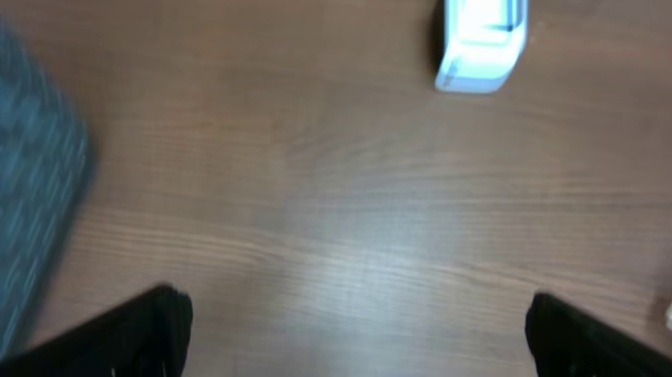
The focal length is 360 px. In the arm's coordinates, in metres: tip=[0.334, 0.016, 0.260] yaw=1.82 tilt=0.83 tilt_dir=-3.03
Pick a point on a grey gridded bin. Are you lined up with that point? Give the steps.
Grey gridded bin: pixel (46, 149)
Going straight down, the gripper lands at: (314, 313)
Offset right in the picture: about -0.214 m
Offset up in the picture: about 0.115 m
Picture right, in the arm's axes = (cos(yaw), sin(yaw)) = (cos(1.82), sin(1.82)) = (-0.247, 0.969)
Picture up, in the arm's axes = (-sin(yaw), cos(yaw)) = (-0.969, -0.247)
Move = offset right * picture right + offset up * picture up = -0.214 * (-0.247, 0.969) + 0.115 * (-0.969, -0.247) = (-0.059, -0.236) m
New position = tip + move = (0.334, 0.016) + (-0.059, -0.236) = (0.275, -0.220) m
Length of the move = sqrt((-0.059)^2 + (-0.236)^2) = 0.243 m
Lined up (within 0.02 m)? 0.243 >= 0.02, so no
